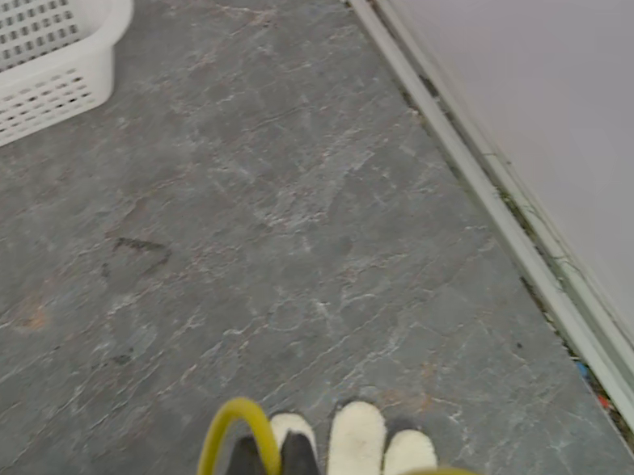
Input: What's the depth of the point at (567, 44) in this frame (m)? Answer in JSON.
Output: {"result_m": 0.348}
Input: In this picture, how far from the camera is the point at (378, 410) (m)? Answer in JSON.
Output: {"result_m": 0.355}
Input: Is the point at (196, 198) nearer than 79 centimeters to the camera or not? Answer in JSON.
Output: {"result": true}
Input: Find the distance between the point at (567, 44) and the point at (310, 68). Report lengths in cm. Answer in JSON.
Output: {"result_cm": 18.4}
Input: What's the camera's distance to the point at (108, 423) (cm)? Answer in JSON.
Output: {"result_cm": 34.5}
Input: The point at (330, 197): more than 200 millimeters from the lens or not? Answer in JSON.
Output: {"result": true}
